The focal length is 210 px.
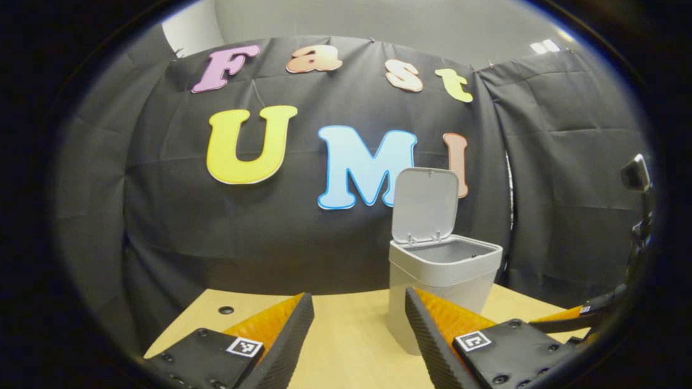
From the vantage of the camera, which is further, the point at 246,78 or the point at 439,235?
the point at 246,78

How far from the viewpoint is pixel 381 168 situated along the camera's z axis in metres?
0.751

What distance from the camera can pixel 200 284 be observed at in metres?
0.602

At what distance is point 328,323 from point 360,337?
119 mm

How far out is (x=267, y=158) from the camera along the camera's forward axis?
0.685 m

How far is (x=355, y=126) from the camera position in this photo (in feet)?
2.469

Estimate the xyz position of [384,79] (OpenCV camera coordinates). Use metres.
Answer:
(0.172, -0.620, 0.793)

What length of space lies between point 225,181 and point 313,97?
510 mm

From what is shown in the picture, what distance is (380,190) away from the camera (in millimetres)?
747

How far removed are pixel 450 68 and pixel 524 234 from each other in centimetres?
117.2

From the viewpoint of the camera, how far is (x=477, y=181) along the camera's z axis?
0.859 m

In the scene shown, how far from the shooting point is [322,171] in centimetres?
71.7

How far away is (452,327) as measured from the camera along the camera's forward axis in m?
0.072

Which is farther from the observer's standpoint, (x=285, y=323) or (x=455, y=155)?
(x=455, y=155)

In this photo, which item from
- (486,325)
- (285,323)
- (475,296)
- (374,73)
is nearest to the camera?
(486,325)

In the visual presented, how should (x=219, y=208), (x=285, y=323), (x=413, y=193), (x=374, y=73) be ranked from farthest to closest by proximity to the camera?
(x=374, y=73) → (x=219, y=208) → (x=413, y=193) → (x=285, y=323)

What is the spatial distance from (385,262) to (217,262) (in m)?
0.668

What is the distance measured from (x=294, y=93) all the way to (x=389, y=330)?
3.308 feet

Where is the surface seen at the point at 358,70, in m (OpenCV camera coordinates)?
(0.051, -0.660, 0.774)

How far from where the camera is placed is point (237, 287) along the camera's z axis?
63.4 centimetres

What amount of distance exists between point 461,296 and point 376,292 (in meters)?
0.467

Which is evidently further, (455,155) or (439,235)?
(455,155)

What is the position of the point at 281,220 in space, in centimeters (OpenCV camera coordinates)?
(-23.0, 10.1, 68.1)
